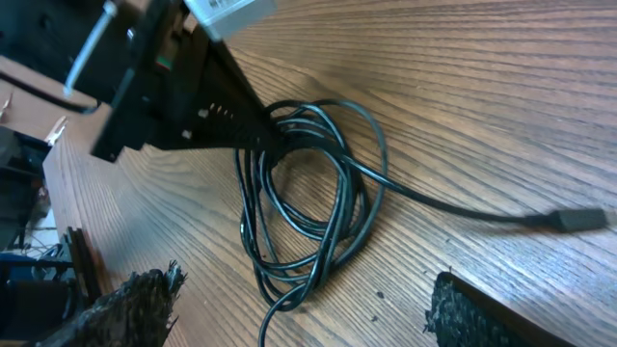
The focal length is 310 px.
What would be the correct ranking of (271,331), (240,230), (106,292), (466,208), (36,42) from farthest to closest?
1. (106,292)
2. (240,230)
3. (271,331)
4. (466,208)
5. (36,42)

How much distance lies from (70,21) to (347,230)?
19.6 cm

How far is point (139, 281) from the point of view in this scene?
80mm

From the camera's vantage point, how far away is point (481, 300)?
0.239ft

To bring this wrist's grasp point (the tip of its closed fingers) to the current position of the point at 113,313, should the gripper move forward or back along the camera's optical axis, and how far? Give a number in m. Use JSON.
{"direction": "back", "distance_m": 0.029}

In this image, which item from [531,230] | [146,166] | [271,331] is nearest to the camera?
[531,230]

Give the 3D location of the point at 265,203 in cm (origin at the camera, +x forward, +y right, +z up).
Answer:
(29.3, -3.8, -3.0)

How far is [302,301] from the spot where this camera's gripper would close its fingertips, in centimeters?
14.4

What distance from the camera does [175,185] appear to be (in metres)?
0.392

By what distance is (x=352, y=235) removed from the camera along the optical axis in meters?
0.227

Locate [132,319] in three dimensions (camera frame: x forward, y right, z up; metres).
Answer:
(0.070, -0.039, -0.033)

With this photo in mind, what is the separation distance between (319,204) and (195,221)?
0.162 metres

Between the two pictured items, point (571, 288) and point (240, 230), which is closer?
point (571, 288)

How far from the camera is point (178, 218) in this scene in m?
0.365

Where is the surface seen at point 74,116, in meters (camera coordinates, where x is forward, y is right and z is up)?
(0.761, -0.568, 0.138)

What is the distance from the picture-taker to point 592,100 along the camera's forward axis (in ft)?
0.575

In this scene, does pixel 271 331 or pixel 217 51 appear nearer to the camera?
pixel 217 51

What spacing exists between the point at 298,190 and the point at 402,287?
118mm

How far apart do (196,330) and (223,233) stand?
9.1cm

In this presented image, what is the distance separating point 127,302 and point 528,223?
0.637ft

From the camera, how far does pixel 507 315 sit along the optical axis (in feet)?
0.216

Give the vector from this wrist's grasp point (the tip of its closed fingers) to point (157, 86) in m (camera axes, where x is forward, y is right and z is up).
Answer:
(0.057, -0.072, 0.077)

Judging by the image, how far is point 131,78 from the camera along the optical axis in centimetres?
14.6

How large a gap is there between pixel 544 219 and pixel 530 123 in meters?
0.059

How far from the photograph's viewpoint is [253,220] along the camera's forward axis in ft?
0.895

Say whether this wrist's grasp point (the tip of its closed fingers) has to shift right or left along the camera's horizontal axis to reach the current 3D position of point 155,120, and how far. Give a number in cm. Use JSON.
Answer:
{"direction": "left", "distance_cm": 8.2}

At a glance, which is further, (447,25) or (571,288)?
(447,25)
